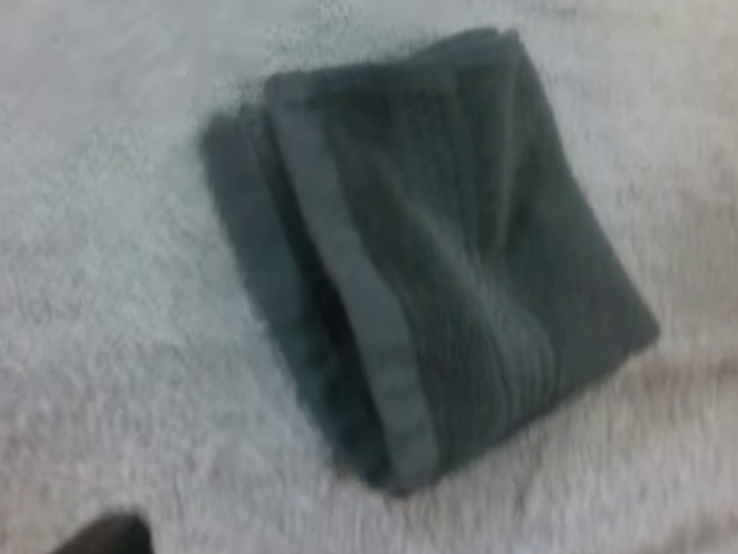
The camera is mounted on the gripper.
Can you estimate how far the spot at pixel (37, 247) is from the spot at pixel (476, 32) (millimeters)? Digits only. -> 171
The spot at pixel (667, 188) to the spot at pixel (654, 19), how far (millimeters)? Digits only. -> 80
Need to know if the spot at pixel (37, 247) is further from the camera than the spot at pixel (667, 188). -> No
